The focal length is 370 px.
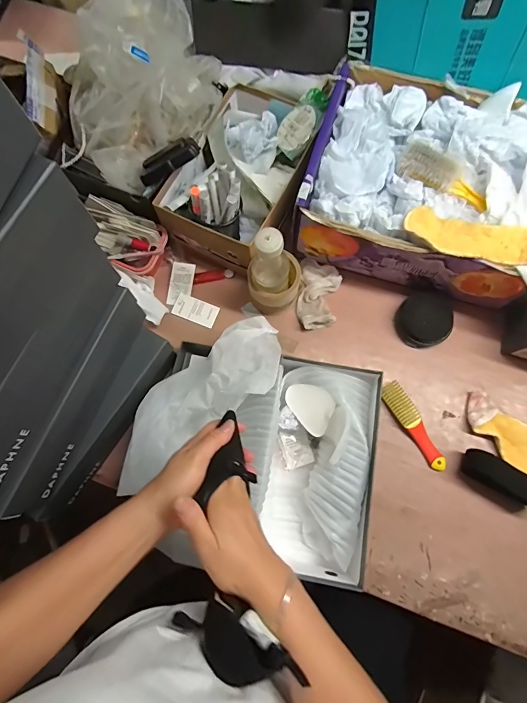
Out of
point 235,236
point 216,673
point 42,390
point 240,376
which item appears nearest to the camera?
point 216,673

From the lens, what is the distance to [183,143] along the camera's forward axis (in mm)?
599

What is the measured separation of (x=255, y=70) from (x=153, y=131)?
0.712 ft

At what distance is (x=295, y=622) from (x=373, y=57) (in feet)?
2.635

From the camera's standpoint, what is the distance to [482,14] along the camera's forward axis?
1.732 feet

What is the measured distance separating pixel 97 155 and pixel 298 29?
1.257 ft

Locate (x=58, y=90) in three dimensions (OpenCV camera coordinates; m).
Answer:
(-0.368, -0.467, 0.665)

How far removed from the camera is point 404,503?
59.2 cm

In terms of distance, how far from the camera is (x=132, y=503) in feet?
1.218

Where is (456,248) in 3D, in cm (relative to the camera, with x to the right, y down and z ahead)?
(27.9, -14.8, 53.5)

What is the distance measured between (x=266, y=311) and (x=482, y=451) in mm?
420

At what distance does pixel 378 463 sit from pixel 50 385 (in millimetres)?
495

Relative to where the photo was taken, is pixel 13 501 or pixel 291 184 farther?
pixel 291 184

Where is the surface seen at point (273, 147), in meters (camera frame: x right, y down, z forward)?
(0.017, -0.367, 0.666)

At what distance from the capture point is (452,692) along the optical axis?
81.2 centimetres

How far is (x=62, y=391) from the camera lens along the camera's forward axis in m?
0.441

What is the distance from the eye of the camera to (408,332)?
649 millimetres

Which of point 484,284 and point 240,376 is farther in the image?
point 484,284

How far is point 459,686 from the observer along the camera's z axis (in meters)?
0.804

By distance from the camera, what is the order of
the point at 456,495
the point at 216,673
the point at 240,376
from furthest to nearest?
the point at 456,495
the point at 240,376
the point at 216,673

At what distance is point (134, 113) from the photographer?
0.618 meters

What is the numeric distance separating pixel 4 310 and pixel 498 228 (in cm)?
62.9

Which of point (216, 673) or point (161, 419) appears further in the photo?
point (161, 419)
